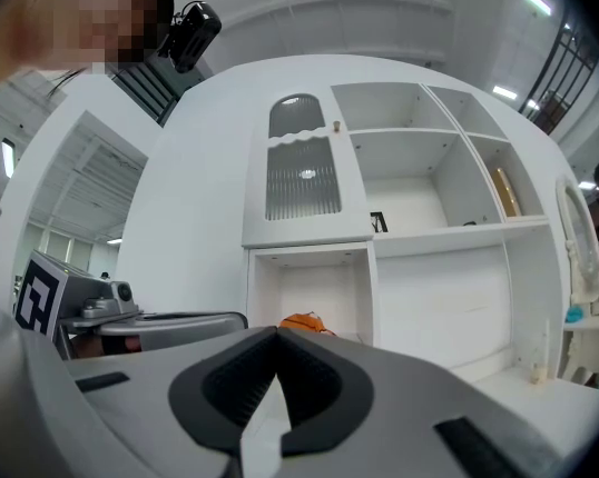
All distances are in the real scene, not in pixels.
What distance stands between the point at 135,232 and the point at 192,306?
81.8 cm

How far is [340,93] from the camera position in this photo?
1.871 feet

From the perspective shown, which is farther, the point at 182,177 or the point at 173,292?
the point at 182,177

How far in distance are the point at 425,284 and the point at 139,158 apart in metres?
2.31

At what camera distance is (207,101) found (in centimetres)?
123.8

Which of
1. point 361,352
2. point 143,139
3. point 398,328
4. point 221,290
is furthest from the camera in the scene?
point 143,139

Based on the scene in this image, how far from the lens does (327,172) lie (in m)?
0.40

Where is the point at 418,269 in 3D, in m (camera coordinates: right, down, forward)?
(0.409, 0.103, 0.520)

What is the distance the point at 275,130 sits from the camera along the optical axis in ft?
1.59

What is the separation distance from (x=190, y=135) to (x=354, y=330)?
1.65 m

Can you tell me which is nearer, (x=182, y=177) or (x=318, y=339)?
(x=318, y=339)

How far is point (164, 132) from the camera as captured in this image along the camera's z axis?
127.2 cm

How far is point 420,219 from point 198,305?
0.96 meters

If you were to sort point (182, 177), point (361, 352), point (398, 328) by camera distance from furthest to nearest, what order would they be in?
point (182, 177) → point (398, 328) → point (361, 352)

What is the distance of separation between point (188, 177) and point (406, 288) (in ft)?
4.10

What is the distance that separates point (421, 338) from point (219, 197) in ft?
3.34

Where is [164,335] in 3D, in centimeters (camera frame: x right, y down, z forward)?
(-8.1, 6.0, 7.4)

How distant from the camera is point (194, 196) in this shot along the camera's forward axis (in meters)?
0.82

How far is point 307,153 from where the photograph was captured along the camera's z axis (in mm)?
432

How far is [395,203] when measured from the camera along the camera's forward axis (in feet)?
2.00

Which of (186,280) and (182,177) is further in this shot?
(182,177)

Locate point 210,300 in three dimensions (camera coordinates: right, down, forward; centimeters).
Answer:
(-36.3, 25.9, 61.3)

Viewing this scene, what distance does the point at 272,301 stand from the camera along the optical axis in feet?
1.55
